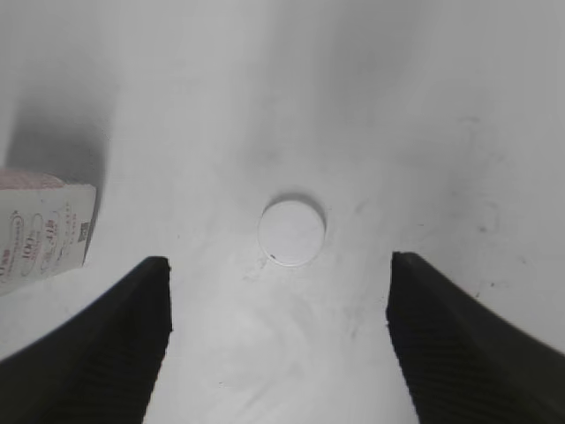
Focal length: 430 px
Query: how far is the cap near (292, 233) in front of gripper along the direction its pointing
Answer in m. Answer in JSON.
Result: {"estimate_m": 0.120}
